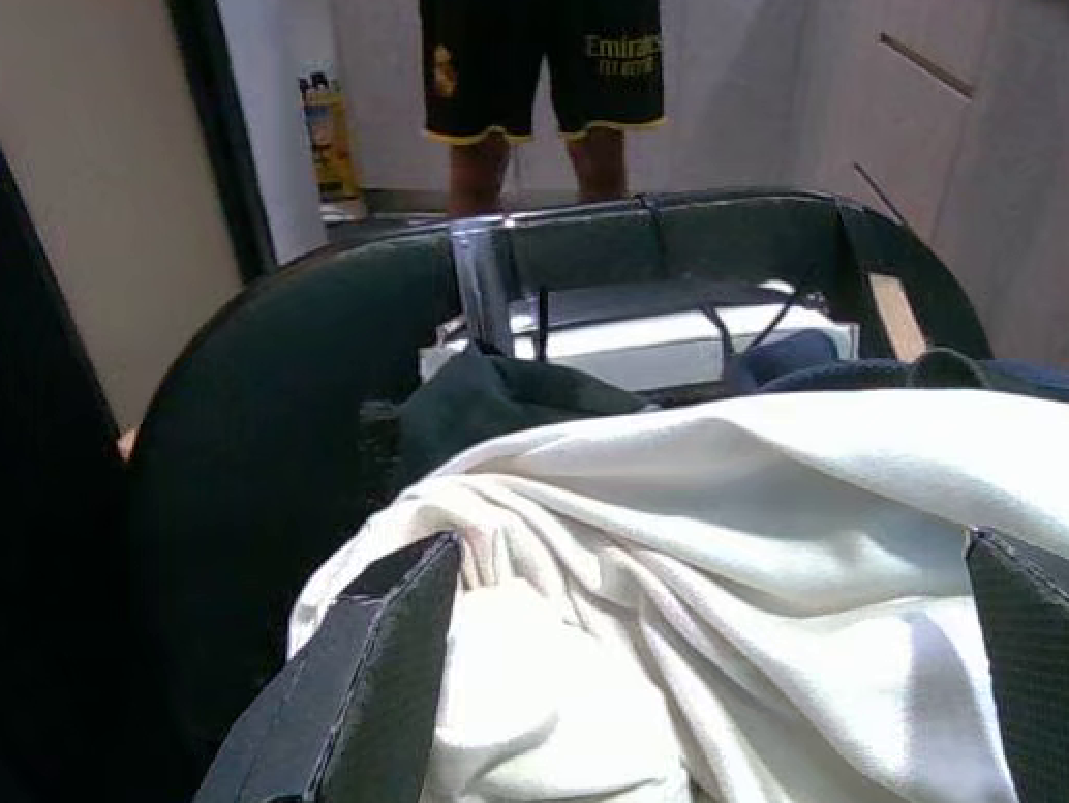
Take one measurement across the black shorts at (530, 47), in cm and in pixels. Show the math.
Real size: about 30.1 cm
Opposite edges: (423, 52), (661, 43)
Apparent size = sqrt((661 - 423)^2 + (52 - 43)^2) = 238 px
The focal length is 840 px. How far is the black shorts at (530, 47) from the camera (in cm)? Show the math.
Distance from the camera = focal length * real size / apparent size = 840 * 30.1 / 238 = 106.2 cm
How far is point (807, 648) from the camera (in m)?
0.119
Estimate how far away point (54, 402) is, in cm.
29.4
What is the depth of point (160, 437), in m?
0.315
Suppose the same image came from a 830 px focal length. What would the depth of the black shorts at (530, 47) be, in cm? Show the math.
Distance from the camera = focal length * real size / apparent size = 830 * 30.1 / 238 = 105.0 cm
